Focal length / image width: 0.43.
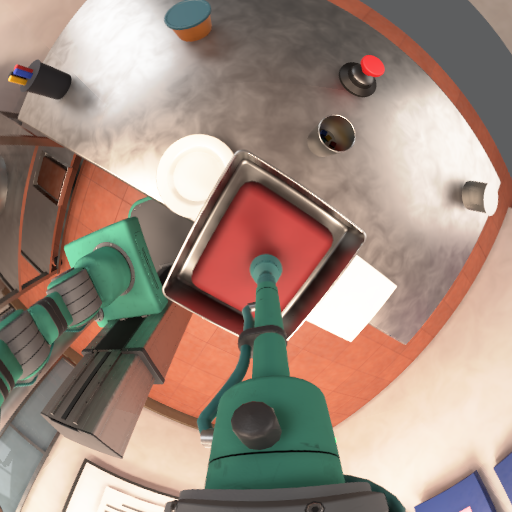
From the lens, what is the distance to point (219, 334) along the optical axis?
5.207 ft

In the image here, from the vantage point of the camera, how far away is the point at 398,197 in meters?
0.45

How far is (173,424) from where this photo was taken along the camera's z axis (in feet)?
5.95

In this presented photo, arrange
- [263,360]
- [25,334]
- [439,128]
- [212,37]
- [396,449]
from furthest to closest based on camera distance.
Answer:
[396,449] > [439,128] > [212,37] > [25,334] > [263,360]

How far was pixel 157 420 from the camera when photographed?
174.9 cm

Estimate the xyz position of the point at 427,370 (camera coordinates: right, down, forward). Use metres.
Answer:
(1.719, 1.148, 1.534)

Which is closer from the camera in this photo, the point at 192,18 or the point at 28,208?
the point at 192,18

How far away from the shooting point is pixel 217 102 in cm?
38.7

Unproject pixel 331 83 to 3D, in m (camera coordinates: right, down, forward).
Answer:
(0.168, -0.385, 0.368)

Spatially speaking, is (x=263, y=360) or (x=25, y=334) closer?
(x=263, y=360)

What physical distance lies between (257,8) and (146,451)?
2.92m

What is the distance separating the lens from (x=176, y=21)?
0.25 m

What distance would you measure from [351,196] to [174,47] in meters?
0.56

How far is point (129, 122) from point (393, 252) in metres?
0.72

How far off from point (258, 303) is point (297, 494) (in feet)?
0.41

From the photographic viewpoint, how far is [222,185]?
8.74 inches

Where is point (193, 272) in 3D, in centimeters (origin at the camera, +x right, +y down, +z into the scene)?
(-7.2, 1.9, 24.6)

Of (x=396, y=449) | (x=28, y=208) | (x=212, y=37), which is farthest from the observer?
(x=396, y=449)

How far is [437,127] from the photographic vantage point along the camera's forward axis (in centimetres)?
38.0

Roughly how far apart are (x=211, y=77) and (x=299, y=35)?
238mm

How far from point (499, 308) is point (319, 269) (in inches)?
90.99

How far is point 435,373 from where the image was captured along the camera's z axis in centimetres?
142.8

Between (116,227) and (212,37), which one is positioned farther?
(116,227)
